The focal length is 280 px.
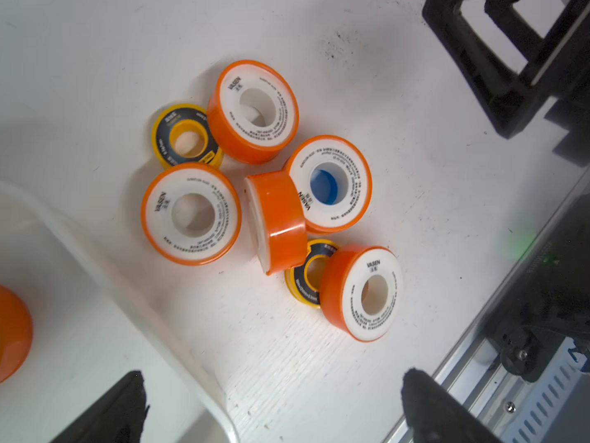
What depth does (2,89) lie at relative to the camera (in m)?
0.21

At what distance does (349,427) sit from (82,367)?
223 mm

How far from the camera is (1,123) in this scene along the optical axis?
0.20 m

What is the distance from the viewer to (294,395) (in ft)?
0.78

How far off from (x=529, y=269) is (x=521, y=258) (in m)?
0.01

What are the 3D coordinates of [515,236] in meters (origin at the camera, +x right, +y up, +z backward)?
(0.232, -0.015, -0.305)

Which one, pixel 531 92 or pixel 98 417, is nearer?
pixel 98 417

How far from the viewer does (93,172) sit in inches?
8.48

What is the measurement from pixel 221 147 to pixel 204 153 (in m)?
0.01

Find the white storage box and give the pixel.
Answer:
[92,258]

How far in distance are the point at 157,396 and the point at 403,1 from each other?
415 millimetres

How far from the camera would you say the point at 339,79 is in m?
0.27

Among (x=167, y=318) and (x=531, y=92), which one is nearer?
(x=531, y=92)

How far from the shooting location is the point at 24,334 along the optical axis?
183mm

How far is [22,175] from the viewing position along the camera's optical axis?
204mm

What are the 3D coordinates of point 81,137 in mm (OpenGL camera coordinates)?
(-171, 63, -216)

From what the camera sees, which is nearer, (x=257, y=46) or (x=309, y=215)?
(x=309, y=215)

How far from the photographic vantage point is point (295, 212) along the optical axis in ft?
0.61
